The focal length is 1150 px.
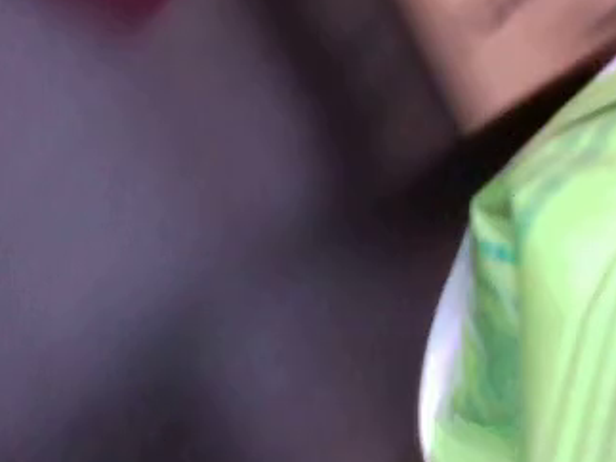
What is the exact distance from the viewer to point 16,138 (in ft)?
0.775

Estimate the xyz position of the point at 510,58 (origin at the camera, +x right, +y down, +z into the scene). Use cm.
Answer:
(5.2, -4.4, 29.4)

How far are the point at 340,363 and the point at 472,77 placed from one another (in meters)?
0.088

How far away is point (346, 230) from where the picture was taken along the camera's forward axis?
27.3 centimetres

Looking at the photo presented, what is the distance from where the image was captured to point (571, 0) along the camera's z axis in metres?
0.271

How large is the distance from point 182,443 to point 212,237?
0.045 m

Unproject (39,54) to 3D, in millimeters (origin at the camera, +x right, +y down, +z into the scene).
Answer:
(-56, -37, 243)

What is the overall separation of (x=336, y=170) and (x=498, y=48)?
5.6 cm

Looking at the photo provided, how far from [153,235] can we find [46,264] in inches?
0.95

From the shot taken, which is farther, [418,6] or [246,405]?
[418,6]

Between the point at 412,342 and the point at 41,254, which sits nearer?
the point at 41,254

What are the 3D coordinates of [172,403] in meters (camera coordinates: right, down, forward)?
(-0.028, 0.036, 0.241)

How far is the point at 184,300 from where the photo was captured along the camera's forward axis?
0.811 ft

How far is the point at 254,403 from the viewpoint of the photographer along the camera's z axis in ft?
0.820

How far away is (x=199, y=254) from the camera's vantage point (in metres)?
0.251

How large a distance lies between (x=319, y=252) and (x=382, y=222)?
0.021 metres

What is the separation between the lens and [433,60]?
0.978 feet

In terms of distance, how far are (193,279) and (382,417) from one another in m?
0.055

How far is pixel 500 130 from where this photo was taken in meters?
0.306

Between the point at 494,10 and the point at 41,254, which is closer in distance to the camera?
the point at 41,254

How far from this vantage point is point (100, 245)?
0.240m
